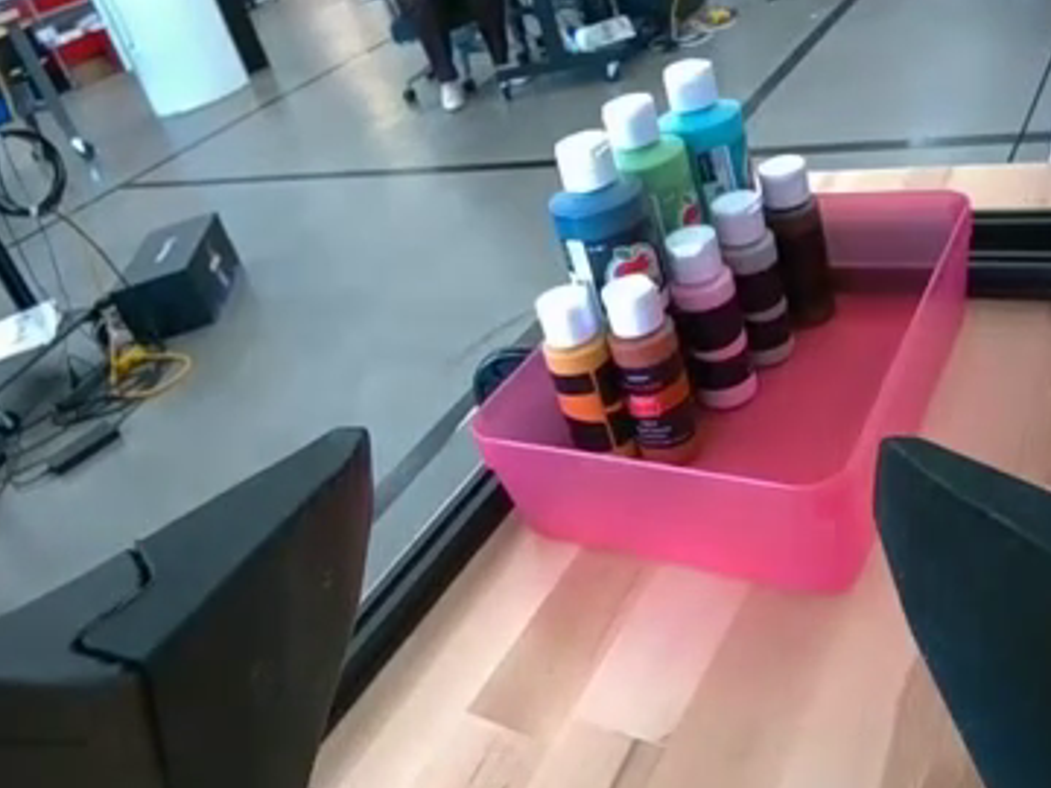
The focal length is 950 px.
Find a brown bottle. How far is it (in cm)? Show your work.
Pixel: (795, 220)
Endpoints: (778, 159), (820, 323)
Size in pixels = √((820 - 778)² + (323 - 159)²) = 169 px
Actual size ≈ 10.0 cm
Distance = focal length × actual size / size in pixels = 950 × 10.0 / 169 = 56.2 cm
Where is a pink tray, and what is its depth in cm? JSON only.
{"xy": [754, 515], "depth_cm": 37.6}
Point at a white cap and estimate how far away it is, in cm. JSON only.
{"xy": [632, 296], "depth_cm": 45.6}
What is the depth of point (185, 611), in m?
0.07
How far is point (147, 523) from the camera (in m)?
2.18
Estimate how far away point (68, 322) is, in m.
3.07
